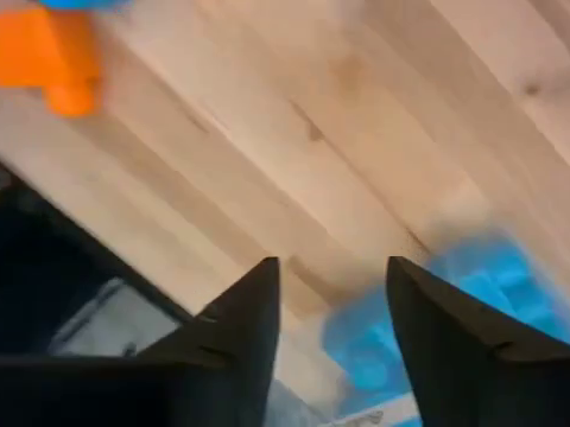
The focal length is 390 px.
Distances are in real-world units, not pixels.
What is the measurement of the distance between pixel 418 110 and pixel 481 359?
0.175 metres

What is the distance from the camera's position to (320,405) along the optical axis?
33.7 centimetres

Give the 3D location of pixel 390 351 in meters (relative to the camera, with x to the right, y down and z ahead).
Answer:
(0.066, 0.086, 0.237)

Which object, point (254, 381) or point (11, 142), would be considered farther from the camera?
point (11, 142)

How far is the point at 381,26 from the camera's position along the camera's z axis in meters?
0.195

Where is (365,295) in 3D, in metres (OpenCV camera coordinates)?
(0.058, 0.059, 0.274)

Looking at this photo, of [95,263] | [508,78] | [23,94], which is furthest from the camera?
[95,263]

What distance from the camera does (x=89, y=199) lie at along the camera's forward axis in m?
0.288

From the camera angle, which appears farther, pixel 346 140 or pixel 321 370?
pixel 321 370

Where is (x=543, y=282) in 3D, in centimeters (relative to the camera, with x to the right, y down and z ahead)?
(16.7, 4.5, 23.9)

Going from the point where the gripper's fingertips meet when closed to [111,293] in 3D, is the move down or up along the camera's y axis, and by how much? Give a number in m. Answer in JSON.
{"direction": "down", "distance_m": 0.049}

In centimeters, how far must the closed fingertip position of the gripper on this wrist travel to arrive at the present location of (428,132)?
13.8

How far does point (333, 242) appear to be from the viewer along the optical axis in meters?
0.260

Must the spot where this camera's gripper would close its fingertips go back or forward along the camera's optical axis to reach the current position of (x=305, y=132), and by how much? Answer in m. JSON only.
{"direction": "forward", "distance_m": 0.121}

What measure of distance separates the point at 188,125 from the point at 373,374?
0.649 feet

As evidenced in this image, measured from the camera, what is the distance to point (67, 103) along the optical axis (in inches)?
8.88

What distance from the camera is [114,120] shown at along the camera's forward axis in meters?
0.254

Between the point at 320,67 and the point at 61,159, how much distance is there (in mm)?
193

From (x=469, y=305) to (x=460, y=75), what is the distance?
162 millimetres

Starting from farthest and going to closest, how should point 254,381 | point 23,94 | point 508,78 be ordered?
point 23,94 → point 508,78 → point 254,381

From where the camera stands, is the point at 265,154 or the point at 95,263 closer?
the point at 265,154

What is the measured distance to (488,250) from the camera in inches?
9.02

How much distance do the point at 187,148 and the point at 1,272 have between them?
196mm

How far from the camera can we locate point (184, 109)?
0.787ft

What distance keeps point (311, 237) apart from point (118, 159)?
14.2cm

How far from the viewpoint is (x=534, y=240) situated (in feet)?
0.746

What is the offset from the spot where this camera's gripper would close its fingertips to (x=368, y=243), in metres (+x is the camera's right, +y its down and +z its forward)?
(0.039, 0.002, 0.146)
